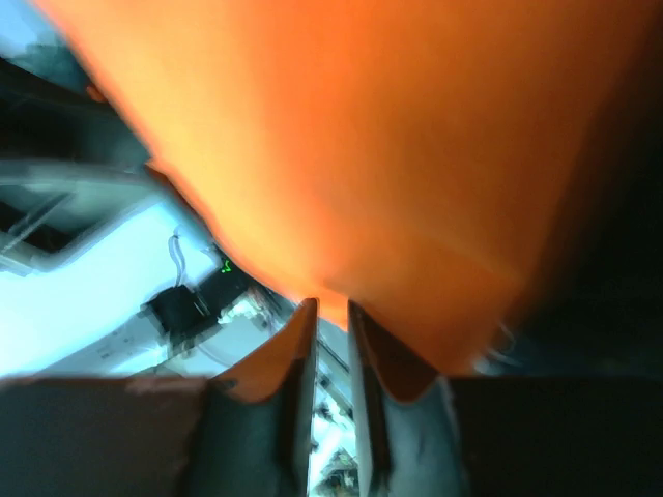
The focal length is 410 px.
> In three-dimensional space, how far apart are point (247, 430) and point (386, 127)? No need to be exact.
0.07m
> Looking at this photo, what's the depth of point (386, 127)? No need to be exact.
0.09m
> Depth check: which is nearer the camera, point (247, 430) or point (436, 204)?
Point (247, 430)
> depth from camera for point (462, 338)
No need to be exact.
0.11m
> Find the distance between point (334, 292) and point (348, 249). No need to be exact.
0.03m
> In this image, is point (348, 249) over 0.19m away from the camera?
No
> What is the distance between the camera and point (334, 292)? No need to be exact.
0.15m
